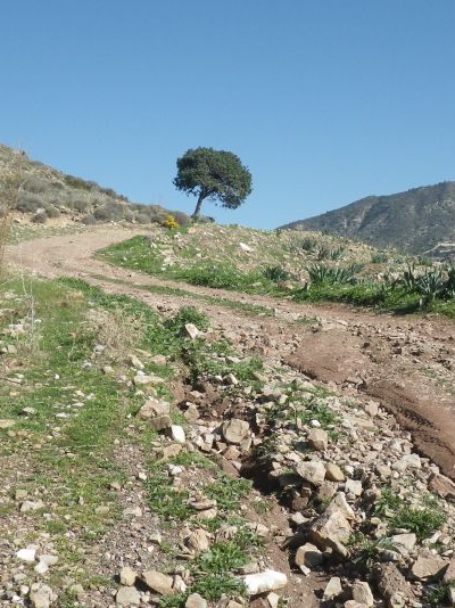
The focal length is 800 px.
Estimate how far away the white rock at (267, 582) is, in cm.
360.0
